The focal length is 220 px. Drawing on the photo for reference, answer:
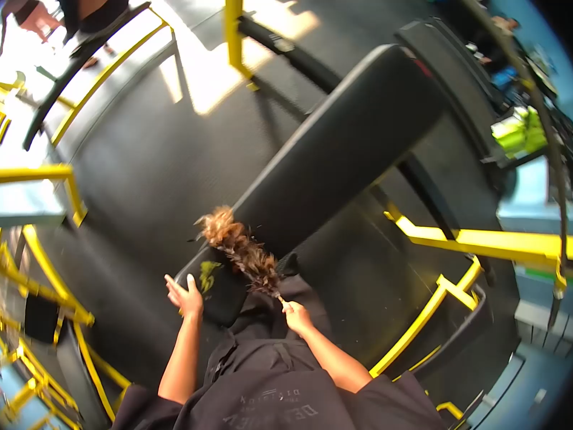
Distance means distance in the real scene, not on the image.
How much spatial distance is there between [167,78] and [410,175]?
146.6cm

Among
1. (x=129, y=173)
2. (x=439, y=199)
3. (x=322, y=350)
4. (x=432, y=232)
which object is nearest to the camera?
(x=322, y=350)

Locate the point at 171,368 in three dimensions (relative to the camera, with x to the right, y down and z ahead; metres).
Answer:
(-0.237, 0.330, 0.338)

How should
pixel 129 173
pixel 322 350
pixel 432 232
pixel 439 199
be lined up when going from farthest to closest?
1. pixel 129 173
2. pixel 432 232
3. pixel 439 199
4. pixel 322 350

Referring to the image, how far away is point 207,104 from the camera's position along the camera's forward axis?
1266 millimetres

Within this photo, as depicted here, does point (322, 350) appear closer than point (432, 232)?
Yes

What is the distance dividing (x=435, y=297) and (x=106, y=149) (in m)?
2.590

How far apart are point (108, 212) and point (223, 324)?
1.098m

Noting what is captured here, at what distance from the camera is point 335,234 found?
1.288 meters

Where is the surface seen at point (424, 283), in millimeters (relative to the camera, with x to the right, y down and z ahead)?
(1087, 521, 1424)

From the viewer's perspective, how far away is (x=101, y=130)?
3.115 feet

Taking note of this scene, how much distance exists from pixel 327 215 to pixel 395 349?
1411 mm

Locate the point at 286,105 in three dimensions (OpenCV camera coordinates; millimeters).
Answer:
(10, -542, 1000)

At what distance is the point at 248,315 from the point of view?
0.797 m

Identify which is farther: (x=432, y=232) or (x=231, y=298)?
(x=432, y=232)

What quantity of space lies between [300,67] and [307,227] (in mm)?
533

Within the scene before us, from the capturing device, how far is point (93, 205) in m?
1.022

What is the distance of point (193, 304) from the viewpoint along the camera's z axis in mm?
487

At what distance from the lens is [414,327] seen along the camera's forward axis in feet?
4.492

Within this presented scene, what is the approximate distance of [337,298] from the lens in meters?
1.327

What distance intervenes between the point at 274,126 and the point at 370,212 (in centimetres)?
79.7

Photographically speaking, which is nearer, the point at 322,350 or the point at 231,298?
the point at 322,350

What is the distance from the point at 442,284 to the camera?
143.9cm
